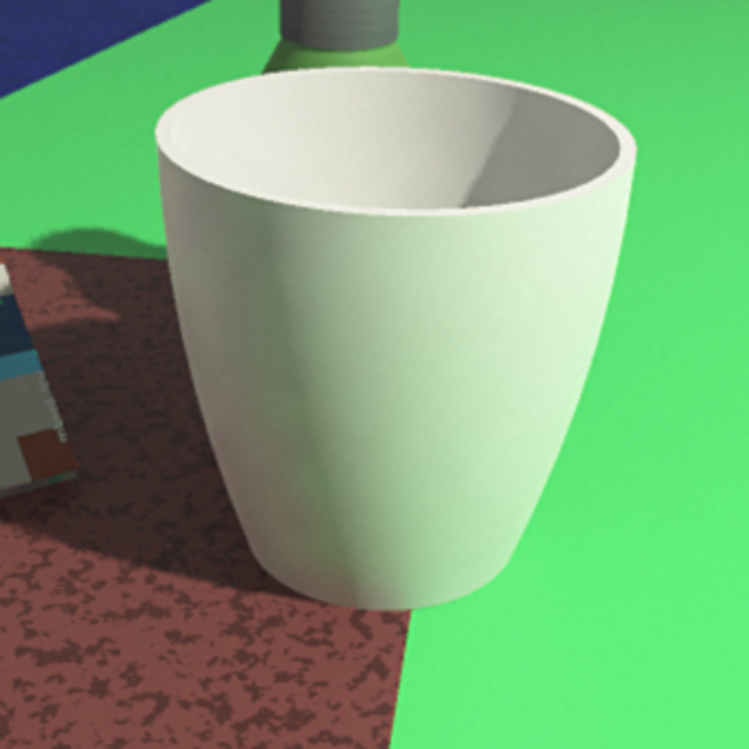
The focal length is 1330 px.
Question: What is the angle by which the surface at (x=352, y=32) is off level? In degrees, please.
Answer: 90

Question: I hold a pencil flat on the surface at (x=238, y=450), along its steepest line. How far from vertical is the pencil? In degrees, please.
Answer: 13

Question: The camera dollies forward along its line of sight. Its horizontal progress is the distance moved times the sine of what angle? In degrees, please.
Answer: 62

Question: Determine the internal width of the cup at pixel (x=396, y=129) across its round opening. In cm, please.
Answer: 8.6

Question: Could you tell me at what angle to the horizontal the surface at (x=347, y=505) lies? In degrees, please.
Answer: 77

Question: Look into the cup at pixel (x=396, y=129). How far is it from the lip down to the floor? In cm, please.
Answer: 8.6

